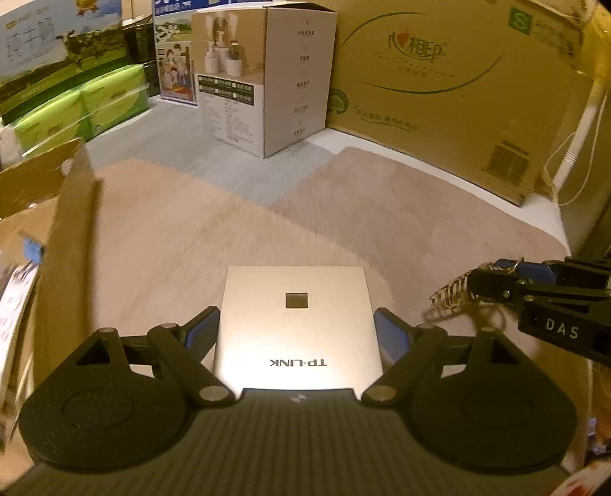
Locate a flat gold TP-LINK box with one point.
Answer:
[298, 290]

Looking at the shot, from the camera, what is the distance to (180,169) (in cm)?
30.7

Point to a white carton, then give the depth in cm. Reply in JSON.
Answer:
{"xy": [294, 87], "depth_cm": 30.1}

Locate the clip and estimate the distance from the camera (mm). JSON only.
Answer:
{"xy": [452, 294], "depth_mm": 174}

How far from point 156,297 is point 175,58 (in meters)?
0.45

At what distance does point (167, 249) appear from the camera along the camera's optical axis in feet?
0.74

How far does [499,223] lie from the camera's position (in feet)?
0.95

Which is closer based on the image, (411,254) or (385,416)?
(385,416)

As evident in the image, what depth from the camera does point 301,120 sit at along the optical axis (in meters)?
0.35

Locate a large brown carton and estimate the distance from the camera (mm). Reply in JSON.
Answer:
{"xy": [440, 95], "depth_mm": 292}

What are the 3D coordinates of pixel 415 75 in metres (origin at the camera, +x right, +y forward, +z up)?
(0.140, 0.292, 0.215)

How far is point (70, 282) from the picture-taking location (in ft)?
0.52

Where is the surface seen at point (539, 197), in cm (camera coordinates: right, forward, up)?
(38.4, 34.7, 8.1)

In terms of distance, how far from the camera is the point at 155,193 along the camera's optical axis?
0.901 feet

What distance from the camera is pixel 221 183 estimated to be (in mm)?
293

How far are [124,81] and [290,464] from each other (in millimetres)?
558

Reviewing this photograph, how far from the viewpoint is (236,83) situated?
279 millimetres

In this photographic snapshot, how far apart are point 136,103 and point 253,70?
310mm

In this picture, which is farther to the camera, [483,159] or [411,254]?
[483,159]

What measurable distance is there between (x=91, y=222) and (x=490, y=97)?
0.47m

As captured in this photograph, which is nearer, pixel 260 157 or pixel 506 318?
pixel 506 318
